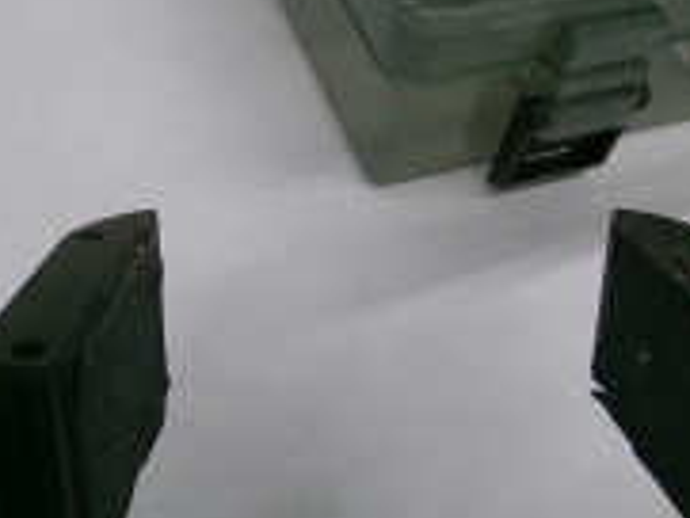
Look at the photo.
1. What's the range from the camera to the point at 672,93, in inches? Leave out the unit.
7.6
2. Compute the depth of the point at 520,169 in camera coordinates. Give it in inches. Leave out the unit.
7.0
3. i need the depth for the point at 318,401
Give it in inches. Leave out the unit.
5.8
4. How far does the camera sit from the point at 192,455, in inches? Leave out the unit.
5.4
5. Work out how far the point at 478,340 is from the camera's viewpoint. Give it in inches. Leave out the unit.
6.3
6. I want to know how far the point at 20,135 is from the camera. Give it in inches. Leave out the unit.
6.8
7. What's the range from the camera to the point at 203,333, in inches? Leave out the unit.
6.0
